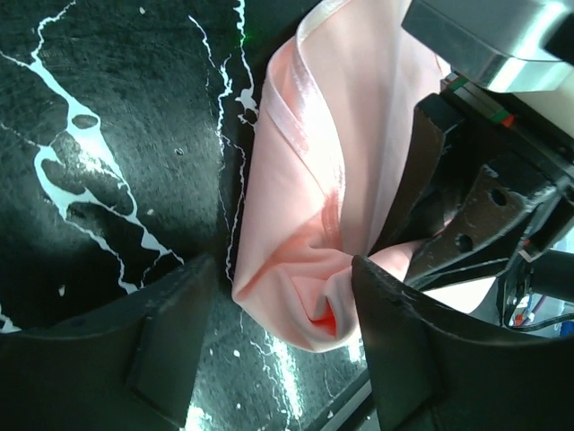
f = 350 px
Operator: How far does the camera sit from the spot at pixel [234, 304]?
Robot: roughly 6.6 in
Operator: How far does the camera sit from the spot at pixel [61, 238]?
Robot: roughly 4.5 in
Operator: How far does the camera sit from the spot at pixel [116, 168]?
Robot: roughly 4.8 in
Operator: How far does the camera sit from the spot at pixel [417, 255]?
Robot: roughly 6.9 in
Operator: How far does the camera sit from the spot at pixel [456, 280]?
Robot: roughly 7.1 in
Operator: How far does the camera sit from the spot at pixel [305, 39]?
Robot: roughly 6.5 in
